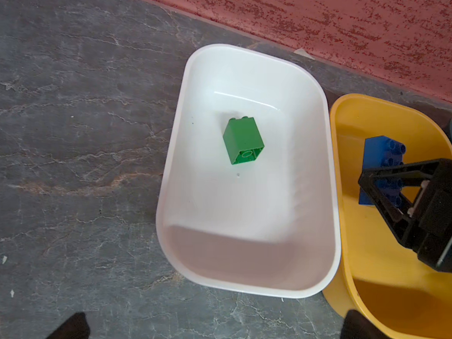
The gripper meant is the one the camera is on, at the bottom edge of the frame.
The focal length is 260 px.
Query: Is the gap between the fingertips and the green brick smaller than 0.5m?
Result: Yep
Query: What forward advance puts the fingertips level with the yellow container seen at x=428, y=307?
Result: Approximately 0.131m
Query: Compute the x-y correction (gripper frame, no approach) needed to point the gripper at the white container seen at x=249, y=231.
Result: 0.041m right / 0.087m down
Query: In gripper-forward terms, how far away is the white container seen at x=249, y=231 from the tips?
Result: Approximately 0.168m
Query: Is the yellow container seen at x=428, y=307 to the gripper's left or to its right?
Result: Right
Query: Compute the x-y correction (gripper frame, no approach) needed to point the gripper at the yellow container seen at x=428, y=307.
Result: 0.238m right / 0.159m down
